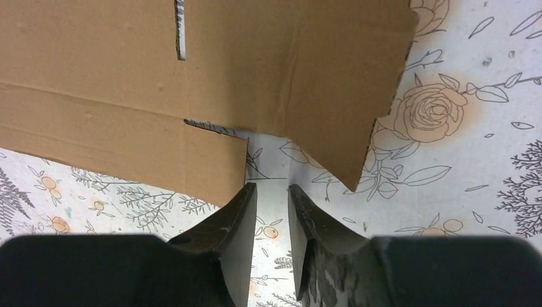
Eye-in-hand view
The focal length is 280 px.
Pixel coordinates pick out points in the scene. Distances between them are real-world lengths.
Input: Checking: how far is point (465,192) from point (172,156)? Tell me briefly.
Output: Just about 15.3 centimeters.
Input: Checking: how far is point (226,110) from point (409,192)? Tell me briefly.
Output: Just about 9.9 centimeters.
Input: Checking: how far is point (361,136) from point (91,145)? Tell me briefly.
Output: Just about 16.5 centimeters.
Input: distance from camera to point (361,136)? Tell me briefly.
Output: Estimated at 8.9 centimeters.
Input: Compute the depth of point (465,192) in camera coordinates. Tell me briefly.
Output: Approximately 12.8 centimeters.
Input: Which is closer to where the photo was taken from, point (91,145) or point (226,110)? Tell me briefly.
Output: Point (226,110) is nearer the lens.
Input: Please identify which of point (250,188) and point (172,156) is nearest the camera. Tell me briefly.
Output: Point (250,188) is closer to the camera.
